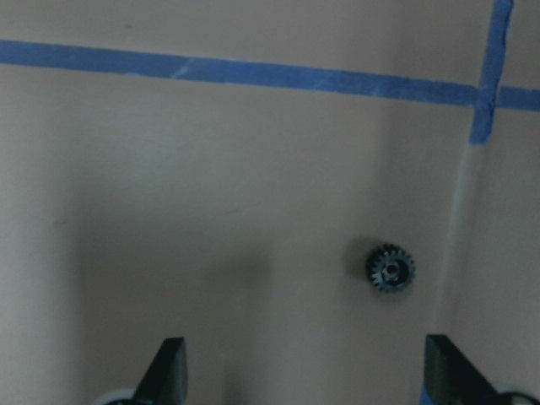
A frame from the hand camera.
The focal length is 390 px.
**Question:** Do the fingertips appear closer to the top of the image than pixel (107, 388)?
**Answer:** yes

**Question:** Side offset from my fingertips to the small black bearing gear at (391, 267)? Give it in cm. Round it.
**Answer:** 4 right

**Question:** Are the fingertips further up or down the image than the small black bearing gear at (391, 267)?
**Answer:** down

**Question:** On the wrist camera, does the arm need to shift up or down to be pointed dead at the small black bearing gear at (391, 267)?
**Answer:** up

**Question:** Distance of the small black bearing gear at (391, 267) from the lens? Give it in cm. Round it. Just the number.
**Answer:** 19

